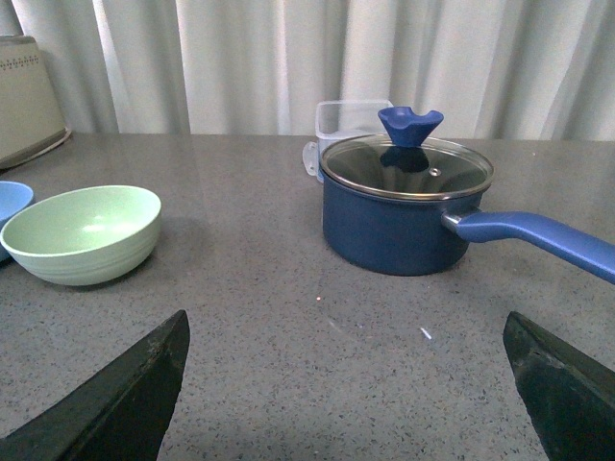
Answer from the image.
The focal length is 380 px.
Quick check: how far is the spot at pixel [246, 89] from the spot at pixel [74, 42] in metres? Digits only. 0.338
Tell me which of the spot at pixel [235, 410] and the spot at pixel [74, 42] sits nearer to the lens. spot at pixel [235, 410]
How far is the spot at pixel [199, 361] located from the spot at pixel [235, 410] in metres? Digits only. 0.052
The spot at pixel [246, 89] is further than the spot at pixel [199, 361] by how much in metres? Digits only. 0.479
Along the viewing direction, how far away is the spot at pixel [175, 98] in metres? Digits only. 0.792
the camera and the spot at pixel [305, 62] less than 0.4 meters apart? Yes or no? No
How far away does the spot at pixel [562, 98] sit from the point where this was shot in metres? Digits only. 0.719
In three-dimensional space, how far apart are the spot at pixel [562, 98] and the spot at pixel [175, 98] in metres? Digits only. 0.763
